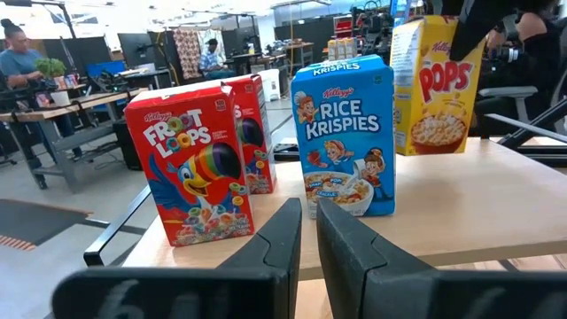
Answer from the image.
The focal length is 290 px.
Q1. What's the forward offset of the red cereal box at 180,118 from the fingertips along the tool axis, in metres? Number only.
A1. 0.101

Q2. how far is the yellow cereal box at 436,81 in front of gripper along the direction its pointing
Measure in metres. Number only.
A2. 0.187

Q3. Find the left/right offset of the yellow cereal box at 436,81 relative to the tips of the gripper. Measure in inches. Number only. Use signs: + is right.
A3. +5.3

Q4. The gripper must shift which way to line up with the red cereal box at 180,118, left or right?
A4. left

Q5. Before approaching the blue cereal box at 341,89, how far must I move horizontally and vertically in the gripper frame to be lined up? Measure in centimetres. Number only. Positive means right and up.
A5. (+3.0, +3.4)

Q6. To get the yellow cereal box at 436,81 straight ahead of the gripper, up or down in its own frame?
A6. up

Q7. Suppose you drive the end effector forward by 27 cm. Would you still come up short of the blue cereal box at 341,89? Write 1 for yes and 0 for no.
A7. 0

